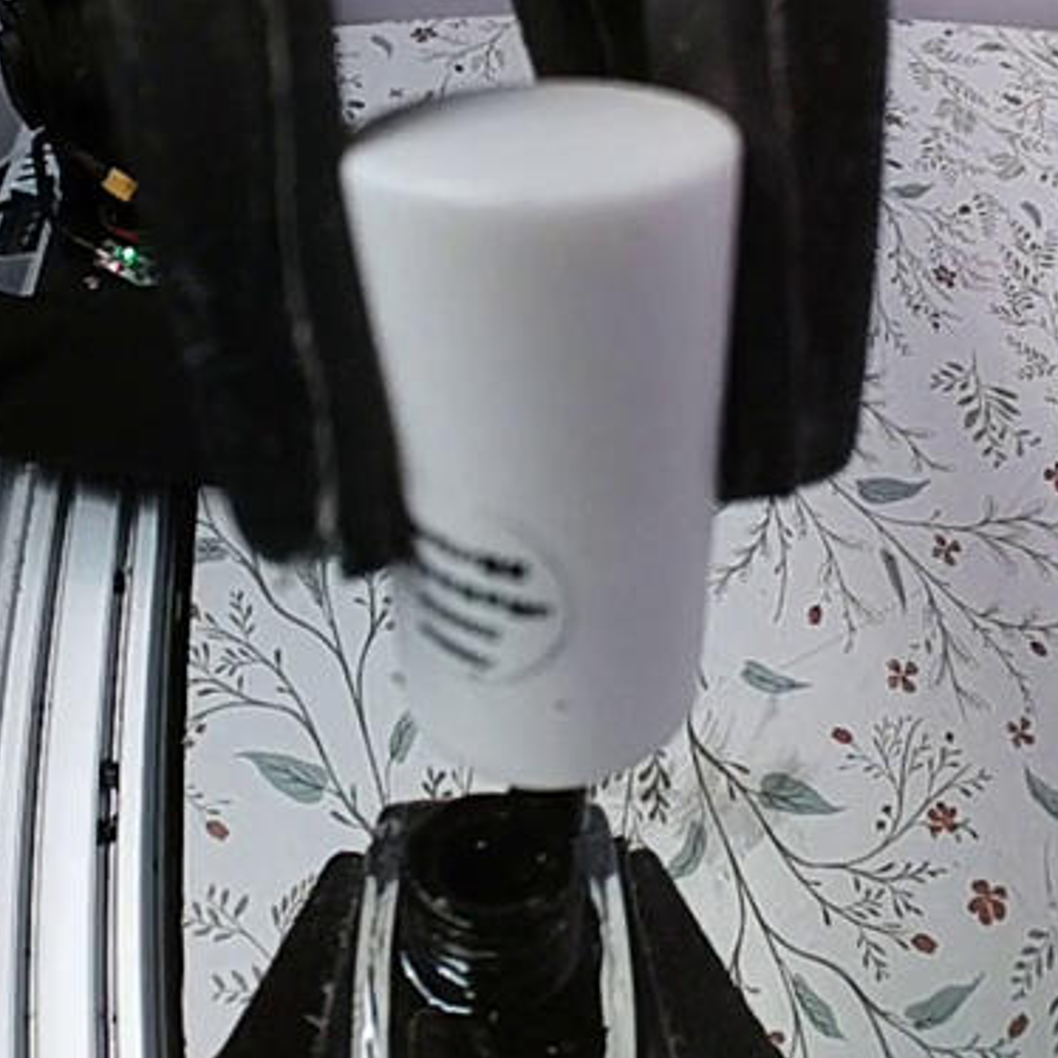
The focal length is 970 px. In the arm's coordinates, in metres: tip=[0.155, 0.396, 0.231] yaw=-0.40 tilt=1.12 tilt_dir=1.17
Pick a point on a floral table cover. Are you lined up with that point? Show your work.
Floral table cover: at (1008, 807)
Where the gripper would land if it went straight down: (493, 891)
Gap right in the picture ≈ 0.192 m
Gap up in the picture ≈ 0.050 m
Picture right, in the arm's axes = (cos(yaw), sin(yaw)) = (cos(-0.40), sin(-0.40)) = (0.921, -0.389)
Picture up, in the arm's axes = (-sin(yaw), cos(yaw)) = (0.389, 0.921)
Move = gap right × picture right + gap up × picture up = 0.192 × (0.921, -0.389) + 0.050 × (0.389, 0.921) = (0.196, -0.029) m
Goal = tip + move = (0.155, 0.396) + (0.196, -0.029) = (0.351, 0.367) m
Length of the move = √(0.196² + (-0.029)²) = 0.198 m
Lined up (within 0.02 m)? 0.198 ≥ 0.02, so no
